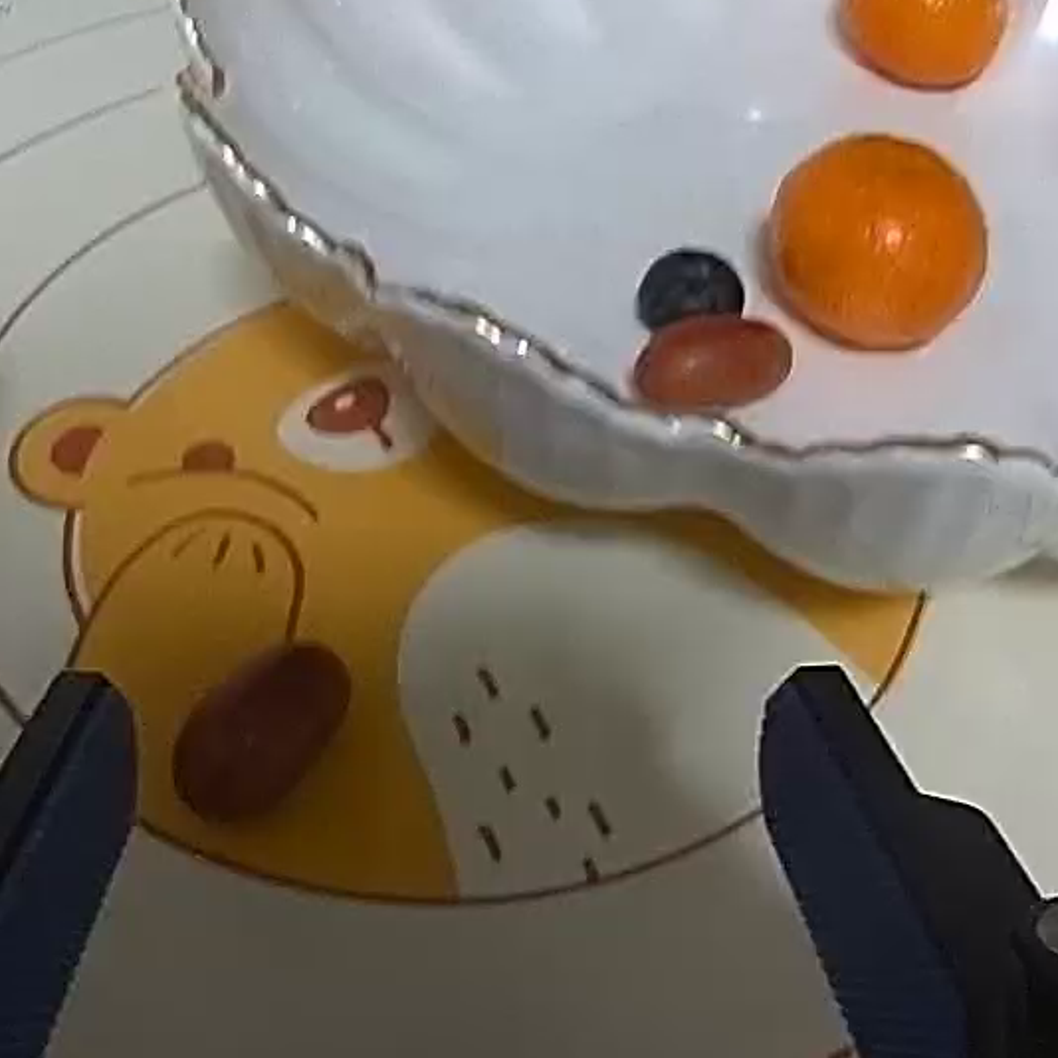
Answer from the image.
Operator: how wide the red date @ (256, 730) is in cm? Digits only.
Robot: 2.0
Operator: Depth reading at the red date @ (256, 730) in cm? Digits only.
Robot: 17.3
